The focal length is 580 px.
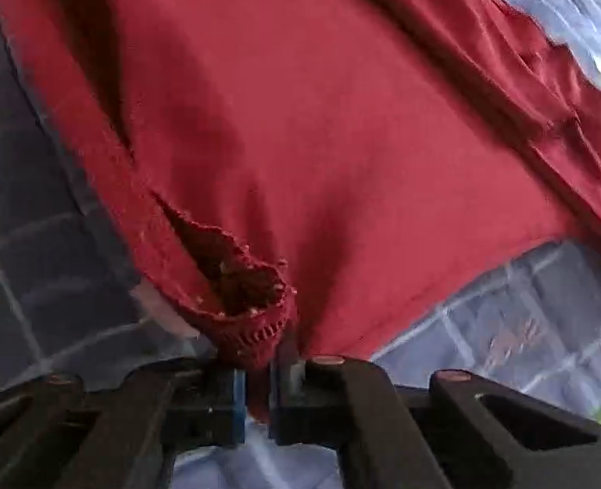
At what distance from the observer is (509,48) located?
44.0 centimetres

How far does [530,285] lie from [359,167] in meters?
0.140

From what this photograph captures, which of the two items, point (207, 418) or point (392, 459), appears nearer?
point (392, 459)

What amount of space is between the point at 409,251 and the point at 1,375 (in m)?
0.218

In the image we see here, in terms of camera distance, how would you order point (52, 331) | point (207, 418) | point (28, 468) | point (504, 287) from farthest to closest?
point (504, 287) > point (52, 331) > point (207, 418) > point (28, 468)

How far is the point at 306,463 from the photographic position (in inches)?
10.16

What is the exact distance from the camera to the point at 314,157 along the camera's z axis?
0.322 meters

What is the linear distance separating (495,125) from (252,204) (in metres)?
0.209

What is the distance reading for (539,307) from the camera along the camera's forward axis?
0.354 m

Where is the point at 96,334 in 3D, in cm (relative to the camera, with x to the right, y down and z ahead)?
(-9.4, 4.3, 25.7)

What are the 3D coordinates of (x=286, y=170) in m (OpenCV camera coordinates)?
(-0.007, -0.040, 0.311)

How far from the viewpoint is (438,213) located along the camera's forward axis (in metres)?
0.338

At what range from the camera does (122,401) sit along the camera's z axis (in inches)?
3.20

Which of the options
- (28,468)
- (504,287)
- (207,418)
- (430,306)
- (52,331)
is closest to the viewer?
(28,468)

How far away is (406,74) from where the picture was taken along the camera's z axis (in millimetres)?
385

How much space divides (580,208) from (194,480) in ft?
1.039

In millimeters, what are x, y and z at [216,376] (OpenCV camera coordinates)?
(-15, 24, 103)

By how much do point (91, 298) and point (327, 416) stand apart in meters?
0.198

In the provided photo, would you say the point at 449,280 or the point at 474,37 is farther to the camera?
the point at 474,37

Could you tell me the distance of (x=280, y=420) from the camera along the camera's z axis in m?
0.097

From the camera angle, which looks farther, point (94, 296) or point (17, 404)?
point (94, 296)

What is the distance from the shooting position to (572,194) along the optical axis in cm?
38.7

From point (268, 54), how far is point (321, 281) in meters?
0.150
